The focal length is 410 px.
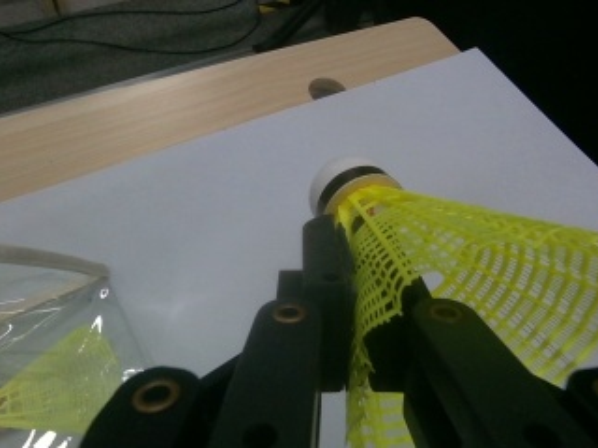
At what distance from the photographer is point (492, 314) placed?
0.12m

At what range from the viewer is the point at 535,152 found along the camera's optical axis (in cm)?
48.9

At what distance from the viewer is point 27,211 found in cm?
31.6

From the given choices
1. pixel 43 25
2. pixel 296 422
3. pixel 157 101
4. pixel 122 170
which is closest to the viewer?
pixel 296 422

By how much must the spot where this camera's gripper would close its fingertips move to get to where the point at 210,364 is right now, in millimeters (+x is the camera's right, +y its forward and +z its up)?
(-76, 180, -95)

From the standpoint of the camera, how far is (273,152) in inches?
15.66

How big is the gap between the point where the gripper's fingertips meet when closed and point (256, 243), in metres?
0.24

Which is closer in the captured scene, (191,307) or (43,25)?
(191,307)

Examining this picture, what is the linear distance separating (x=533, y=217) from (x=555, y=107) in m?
0.60

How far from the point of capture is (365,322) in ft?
0.26

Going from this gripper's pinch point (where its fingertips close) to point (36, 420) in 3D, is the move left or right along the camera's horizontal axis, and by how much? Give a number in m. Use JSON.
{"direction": "left", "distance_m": 0.159}

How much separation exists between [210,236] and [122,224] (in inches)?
2.75

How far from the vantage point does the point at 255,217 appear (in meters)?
0.36

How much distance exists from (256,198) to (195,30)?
131.7cm

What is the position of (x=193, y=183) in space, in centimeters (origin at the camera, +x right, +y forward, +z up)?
(-9.3, 36.0, 3.5)

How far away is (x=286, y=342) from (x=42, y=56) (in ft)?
4.94

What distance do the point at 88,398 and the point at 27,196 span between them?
0.17 m

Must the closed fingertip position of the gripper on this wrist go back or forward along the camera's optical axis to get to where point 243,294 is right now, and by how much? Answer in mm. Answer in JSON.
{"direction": "forward", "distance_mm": 211}

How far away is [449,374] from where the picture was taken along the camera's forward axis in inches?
2.27

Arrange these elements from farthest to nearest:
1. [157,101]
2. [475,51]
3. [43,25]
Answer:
[43,25], [475,51], [157,101]

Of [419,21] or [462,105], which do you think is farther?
[419,21]

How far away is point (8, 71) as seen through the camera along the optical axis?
1.19m

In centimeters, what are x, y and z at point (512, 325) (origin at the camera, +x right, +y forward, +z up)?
(6.5, 12.2, -3.1)

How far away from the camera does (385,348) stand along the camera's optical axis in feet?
0.25

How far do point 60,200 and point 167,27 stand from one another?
1322mm

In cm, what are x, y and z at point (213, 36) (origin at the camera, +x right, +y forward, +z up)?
(-30.7, 146.4, 67.8)
